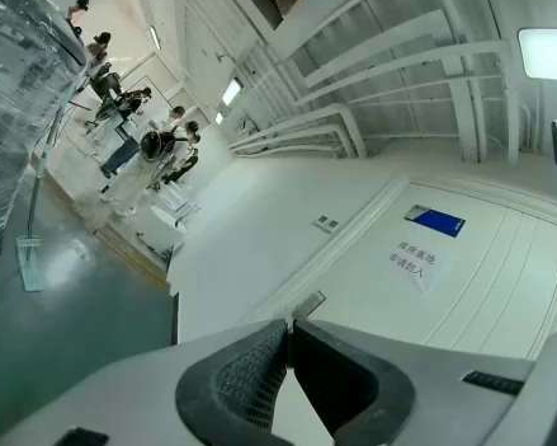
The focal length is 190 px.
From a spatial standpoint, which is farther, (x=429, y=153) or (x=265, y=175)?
(x=265, y=175)

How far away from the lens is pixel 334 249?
1.039 metres

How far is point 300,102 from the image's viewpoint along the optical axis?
5.841 feet

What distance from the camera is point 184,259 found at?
240.5cm

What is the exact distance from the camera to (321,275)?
0.989 metres

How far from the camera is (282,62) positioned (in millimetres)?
1629

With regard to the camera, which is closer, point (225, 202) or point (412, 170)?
point (412, 170)

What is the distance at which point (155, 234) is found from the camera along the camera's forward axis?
2604 mm

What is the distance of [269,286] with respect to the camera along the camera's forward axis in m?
1.143

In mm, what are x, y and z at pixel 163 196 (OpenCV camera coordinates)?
(-2367, -554, 3621)

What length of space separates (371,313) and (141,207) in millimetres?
3697

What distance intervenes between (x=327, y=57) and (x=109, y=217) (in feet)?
10.595

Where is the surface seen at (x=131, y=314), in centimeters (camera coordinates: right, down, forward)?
(-112.7, 68.5, 118.1)

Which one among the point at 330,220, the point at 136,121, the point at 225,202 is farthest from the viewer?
the point at 136,121

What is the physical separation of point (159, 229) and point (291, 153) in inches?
92.47

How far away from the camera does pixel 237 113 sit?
393.3 cm

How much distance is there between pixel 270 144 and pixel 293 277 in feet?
9.774

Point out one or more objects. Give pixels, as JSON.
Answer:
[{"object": "door", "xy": [478, 275]}]
